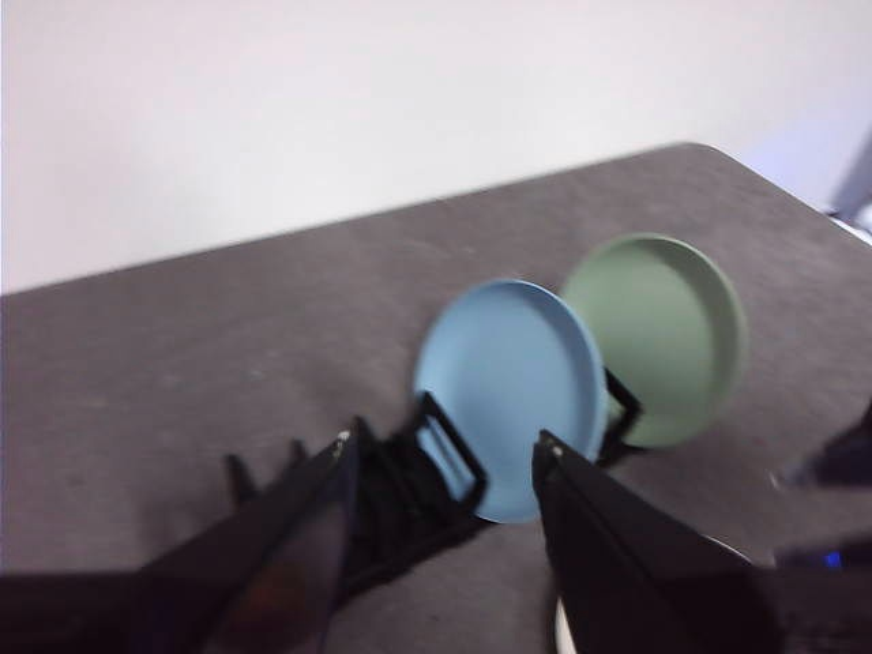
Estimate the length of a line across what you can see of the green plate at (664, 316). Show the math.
Actual span ≈ 18.7 cm
Edge pixels: (624, 237), (705, 425)
Span in pixels = sqrt((705 - 624)^2 + (425 - 237)^2) = 205 px
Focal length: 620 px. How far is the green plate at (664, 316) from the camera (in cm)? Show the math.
Distance = focal length * actual span / span in pixels = 620 * 18.7 / 205 = 56.6 cm
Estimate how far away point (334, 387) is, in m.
0.65
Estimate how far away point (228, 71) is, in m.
0.66
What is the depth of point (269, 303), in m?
0.73
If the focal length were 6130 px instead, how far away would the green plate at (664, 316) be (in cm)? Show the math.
Distance = focal length * actual span / span in pixels = 6130 * 18.7 / 205 = 559.2 cm
